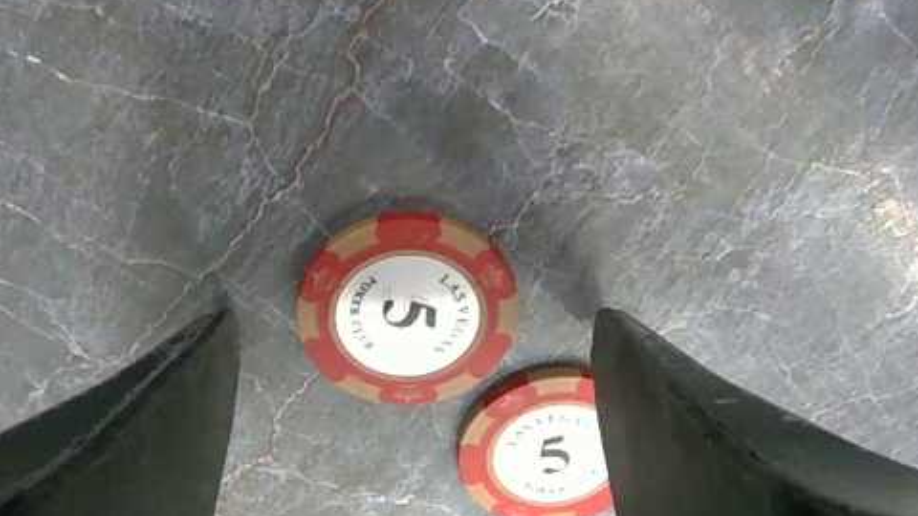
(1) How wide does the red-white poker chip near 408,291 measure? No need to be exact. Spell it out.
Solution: four centimetres
